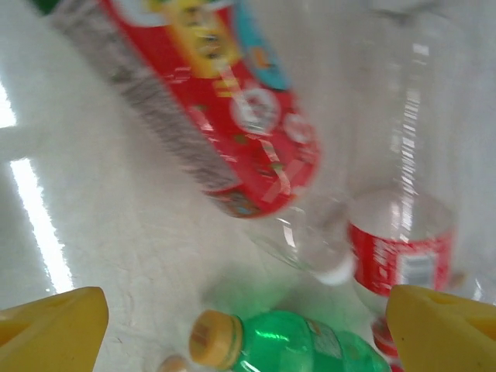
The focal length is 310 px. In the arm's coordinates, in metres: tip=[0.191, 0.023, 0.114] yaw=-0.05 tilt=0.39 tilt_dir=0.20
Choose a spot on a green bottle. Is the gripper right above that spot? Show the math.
Green bottle: pixel (302, 349)
Where the gripper would land: (183, 194)
Gap right in the image ≈ 0.057 m
Gap up in the image ≈ -0.094 m
Image right, in the arm's axes = (cos(yaw), sin(yaw)) = (cos(-0.05), sin(-0.05)) = (0.999, -0.050)
Image up, in the arm's axes = (-sin(yaw), cos(yaw)) = (0.050, 0.999)
Move = gap right × image right + gap up × image up = 0.057 × (0.999, -0.050) + (-0.094) × (0.050, 0.999) = (0.052, -0.097) m
Goal = tip + move = (0.191, 0.023) + (0.052, -0.097) = (0.243, -0.074) m
Length of the move = √(0.052² + (-0.097)²) = 0.110 m
Lined up (within 0.02 m)? 0.110 ≥ 0.02, so no
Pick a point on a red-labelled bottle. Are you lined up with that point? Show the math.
Red-labelled bottle: pixel (225, 108)
Where the gripper would land: (183, 194)
Gap right in the image ≈ 0.005 m
Gap up in the image ≈ 0.054 m
Image right, in the arm's axes = (cos(yaw), sin(yaw)) = (cos(-0.05), sin(-0.05)) = (0.999, -0.050)
Image up, in the arm's axes = (-sin(yaw), cos(yaw)) = (0.050, 0.999)
Move = gap right × image right + gap up × image up = 0.005 × (0.999, -0.050) + 0.054 × (0.050, 0.999) = (0.008, 0.054) m
Goal = tip + move = (0.191, 0.023) + (0.008, 0.054) = (0.199, 0.077) m
Length of the move = √(0.008² + 0.054²) = 0.055 m
Lined up (within 0.02 m)? 0.055 ≥ 0.02, so no
